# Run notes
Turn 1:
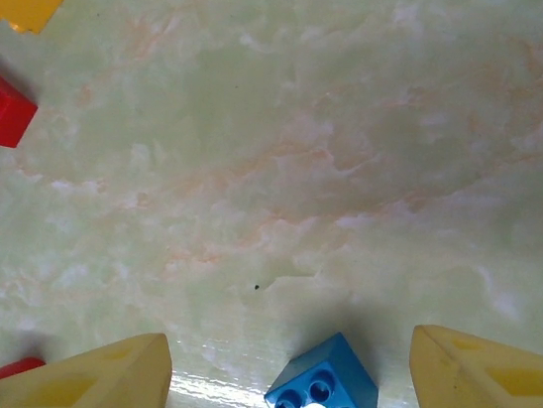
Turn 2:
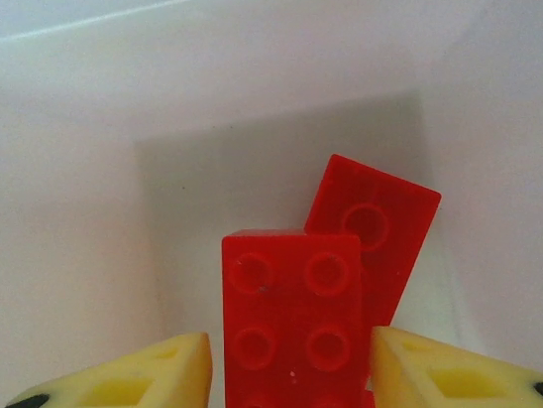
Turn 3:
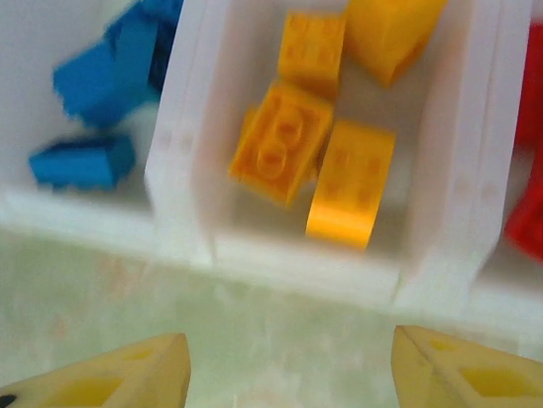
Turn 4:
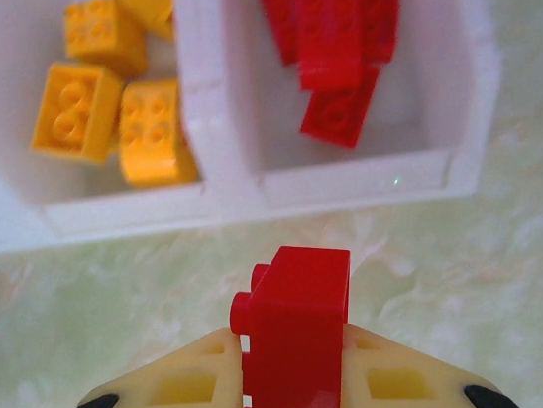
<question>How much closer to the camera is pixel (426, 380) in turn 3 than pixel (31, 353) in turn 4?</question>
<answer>0.18 meters</answer>
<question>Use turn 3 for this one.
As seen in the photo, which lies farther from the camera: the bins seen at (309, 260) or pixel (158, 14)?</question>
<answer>pixel (158, 14)</answer>
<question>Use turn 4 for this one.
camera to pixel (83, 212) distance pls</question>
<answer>0.21 meters</answer>
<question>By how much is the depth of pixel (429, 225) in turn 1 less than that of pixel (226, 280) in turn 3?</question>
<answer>0.06 meters</answer>
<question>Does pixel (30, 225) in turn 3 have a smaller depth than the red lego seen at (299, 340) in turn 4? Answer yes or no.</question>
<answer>no</answer>
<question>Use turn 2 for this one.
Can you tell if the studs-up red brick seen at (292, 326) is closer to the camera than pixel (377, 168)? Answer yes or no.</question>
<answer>yes</answer>
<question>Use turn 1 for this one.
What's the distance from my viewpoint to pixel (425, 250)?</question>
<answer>0.17 meters</answer>
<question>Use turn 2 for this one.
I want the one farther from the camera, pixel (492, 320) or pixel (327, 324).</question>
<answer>pixel (492, 320)</answer>
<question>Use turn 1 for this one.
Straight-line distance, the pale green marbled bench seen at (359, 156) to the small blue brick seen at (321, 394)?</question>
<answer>0.11 meters</answer>
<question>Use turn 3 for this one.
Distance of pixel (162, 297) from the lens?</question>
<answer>0.24 meters</answer>
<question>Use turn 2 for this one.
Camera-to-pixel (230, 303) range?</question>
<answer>0.09 meters</answer>
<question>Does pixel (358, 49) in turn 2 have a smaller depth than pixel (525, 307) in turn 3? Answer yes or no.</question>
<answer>yes</answer>
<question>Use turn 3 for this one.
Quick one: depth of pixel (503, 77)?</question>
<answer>0.14 meters</answer>
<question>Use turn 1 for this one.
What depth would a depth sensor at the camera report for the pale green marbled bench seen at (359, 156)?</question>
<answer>0.18 meters</answer>
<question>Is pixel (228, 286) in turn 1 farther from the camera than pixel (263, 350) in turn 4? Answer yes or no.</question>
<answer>yes</answer>
